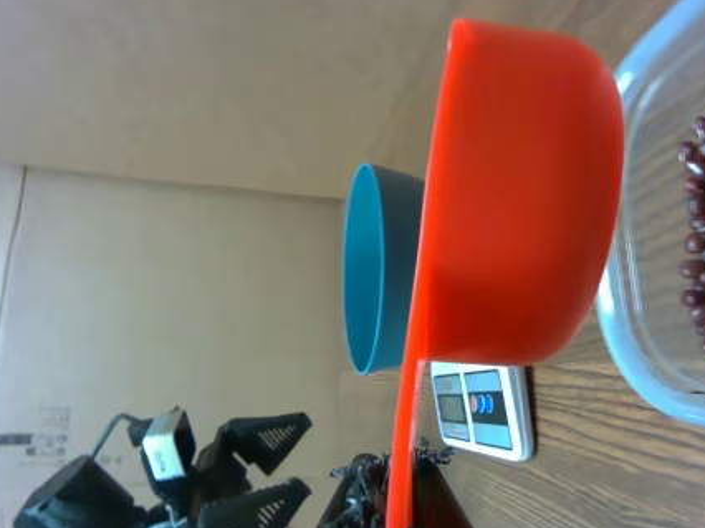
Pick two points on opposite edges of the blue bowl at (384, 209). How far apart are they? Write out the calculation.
Real size ≈ 14.7 cm
Edges: (367, 374), (388, 169)
Apparent size = √((388 − 367)² + (374 − 169)²) = 206 px
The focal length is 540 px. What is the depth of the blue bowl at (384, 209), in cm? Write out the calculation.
Depth = focal length × real size / apparent size = 540 × 14.7 / 206 = 38.5 cm
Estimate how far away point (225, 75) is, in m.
0.693
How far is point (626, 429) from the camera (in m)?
0.273
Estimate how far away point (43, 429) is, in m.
1.086
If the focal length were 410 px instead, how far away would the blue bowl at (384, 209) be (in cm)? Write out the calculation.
Depth = focal length × real size / apparent size = 410 × 14.7 / 206 = 29.3 cm
